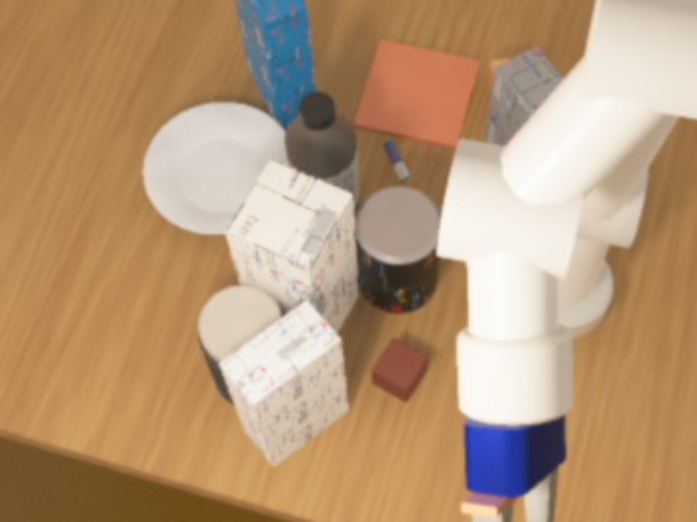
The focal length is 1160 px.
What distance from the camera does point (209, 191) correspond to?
1121mm

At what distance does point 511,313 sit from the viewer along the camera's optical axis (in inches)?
25.22

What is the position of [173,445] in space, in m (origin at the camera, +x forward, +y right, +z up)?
(1.012, -0.154, -0.161)

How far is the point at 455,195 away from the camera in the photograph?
24.74 inches

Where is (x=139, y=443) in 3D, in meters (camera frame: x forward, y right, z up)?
(1.014, -0.184, -0.160)

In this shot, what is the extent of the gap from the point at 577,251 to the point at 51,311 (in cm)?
48.1

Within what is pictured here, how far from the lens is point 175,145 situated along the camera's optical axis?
113.6cm

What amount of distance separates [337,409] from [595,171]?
445mm

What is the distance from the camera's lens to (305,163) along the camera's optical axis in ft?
3.297

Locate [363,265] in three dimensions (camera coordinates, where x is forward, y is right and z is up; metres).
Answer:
(1.003, 0.013, -0.004)

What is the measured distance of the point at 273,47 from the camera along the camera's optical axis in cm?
103.4

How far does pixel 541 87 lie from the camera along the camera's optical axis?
0.969m

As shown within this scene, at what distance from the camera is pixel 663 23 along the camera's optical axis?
0.555 meters

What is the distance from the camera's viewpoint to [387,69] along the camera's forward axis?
46.18 inches

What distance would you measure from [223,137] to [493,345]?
0.568 meters
